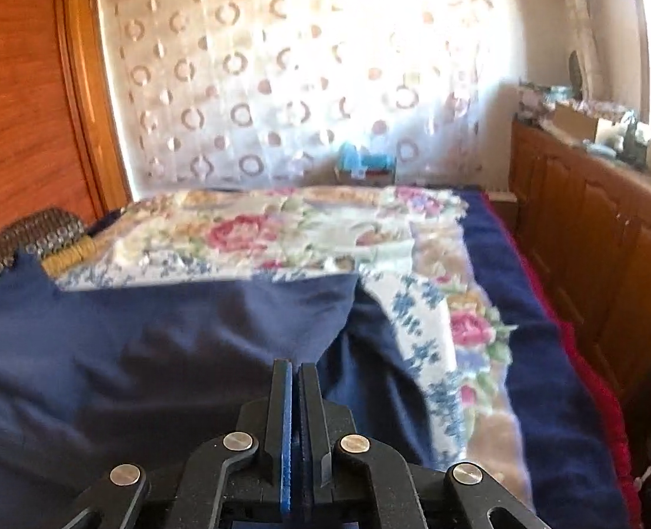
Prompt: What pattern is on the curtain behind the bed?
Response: Rings and dots

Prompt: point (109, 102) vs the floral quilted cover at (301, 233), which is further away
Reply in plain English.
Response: Point (109, 102) sits farther back.

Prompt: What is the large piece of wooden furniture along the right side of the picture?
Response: It is a wooden cabinet with panelled doors.

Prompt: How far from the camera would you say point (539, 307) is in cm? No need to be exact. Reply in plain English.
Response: Its depth is about 73 cm.

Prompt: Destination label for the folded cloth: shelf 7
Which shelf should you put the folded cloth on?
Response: The folded cloth should go on shelf 7.

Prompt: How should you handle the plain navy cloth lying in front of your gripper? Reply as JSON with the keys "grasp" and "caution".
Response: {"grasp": "pinch a loose edge or fold between the jaws", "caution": "lift slowly so the fabric underneath is not dragged along"}

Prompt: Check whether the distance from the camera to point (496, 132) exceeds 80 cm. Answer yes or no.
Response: Yes.

